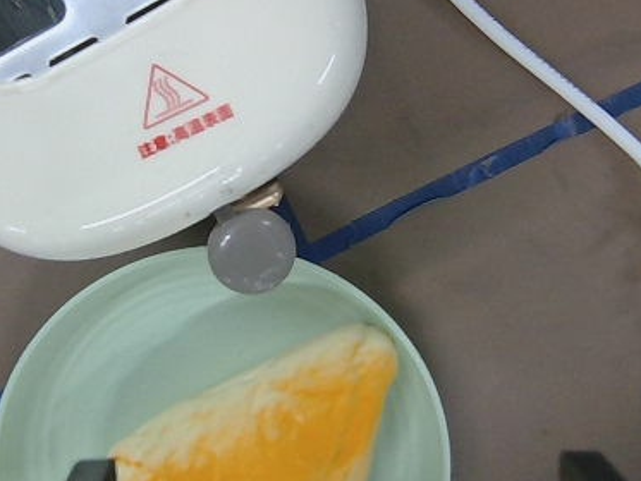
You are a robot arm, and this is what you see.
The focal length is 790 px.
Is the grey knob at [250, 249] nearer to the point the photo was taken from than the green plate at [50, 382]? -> yes
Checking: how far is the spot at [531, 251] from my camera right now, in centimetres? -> Roughly 36.6 cm.
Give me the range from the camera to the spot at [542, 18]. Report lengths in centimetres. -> About 34.8 cm from the camera.
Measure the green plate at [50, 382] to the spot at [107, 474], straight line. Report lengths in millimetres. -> Roughly 224 mm in a straight line.
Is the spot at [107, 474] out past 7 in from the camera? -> no
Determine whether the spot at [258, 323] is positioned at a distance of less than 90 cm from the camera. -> yes
